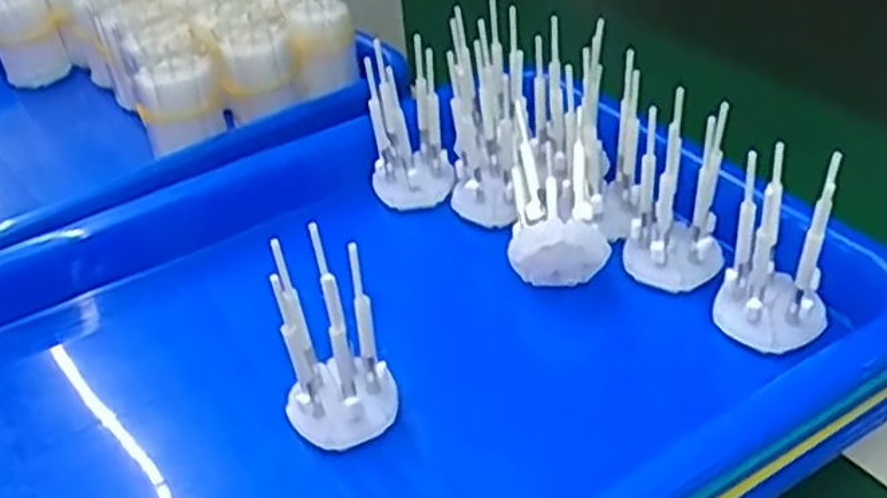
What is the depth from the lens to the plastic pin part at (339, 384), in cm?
30.8
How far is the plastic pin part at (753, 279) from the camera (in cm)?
32.5
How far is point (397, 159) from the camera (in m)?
0.401
